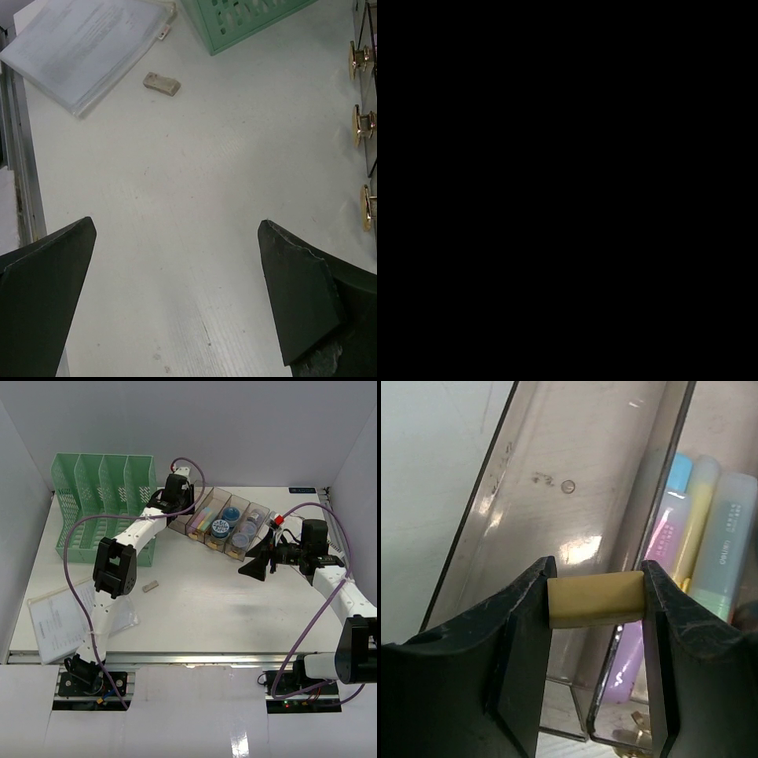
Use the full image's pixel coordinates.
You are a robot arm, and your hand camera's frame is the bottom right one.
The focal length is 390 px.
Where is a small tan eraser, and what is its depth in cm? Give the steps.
Pixel: (595, 600)
Opposite edges: (594, 575), (598, 624)
Size in pixels = sqrt((598 - 594)**2 + (624 - 575)**2) = 49 px
Actual size ~ 1.6 cm
Distance from the camera = focal length * actual size / size in pixels = 390 * 1.6 / 49 = 12.7 cm
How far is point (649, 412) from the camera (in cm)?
24.7
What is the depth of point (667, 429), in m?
0.200
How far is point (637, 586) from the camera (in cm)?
12.6
